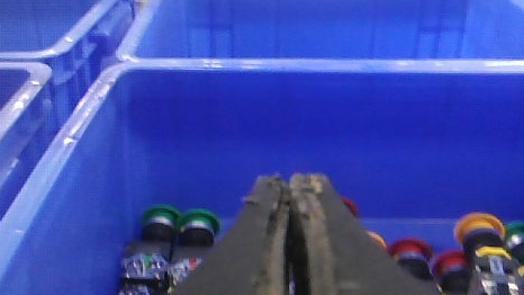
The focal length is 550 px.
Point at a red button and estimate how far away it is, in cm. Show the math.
Pixel: (410, 252)
Opposite edges: (399, 240), (431, 269)
Span in pixels = √((431 − 399)² + (269 − 240)²) = 43 px
Actual span ≈ 3.3 cm
Depth = focal length × actual span ÷ span in pixels = 550 × 3.3 ÷ 43 = 42.2 cm
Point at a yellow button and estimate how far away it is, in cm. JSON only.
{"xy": [478, 231], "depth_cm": 43.0}
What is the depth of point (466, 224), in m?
0.44
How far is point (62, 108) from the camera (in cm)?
47.8
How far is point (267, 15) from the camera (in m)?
0.73
